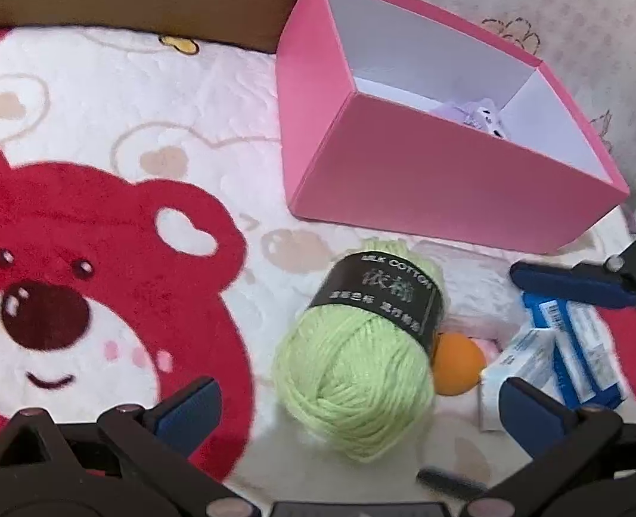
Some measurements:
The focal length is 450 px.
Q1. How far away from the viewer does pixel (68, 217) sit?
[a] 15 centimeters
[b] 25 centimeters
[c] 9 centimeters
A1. [b] 25 centimeters

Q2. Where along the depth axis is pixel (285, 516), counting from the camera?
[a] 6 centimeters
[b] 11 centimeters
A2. [a] 6 centimeters

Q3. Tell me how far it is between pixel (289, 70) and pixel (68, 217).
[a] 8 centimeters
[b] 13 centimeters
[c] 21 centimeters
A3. [c] 21 centimeters

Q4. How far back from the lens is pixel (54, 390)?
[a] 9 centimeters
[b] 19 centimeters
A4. [b] 19 centimeters

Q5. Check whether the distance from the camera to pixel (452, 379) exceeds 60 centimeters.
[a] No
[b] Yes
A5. [a] No

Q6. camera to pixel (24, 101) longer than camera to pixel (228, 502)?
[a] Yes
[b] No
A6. [a] Yes

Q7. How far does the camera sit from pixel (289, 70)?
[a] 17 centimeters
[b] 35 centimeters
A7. [b] 35 centimeters

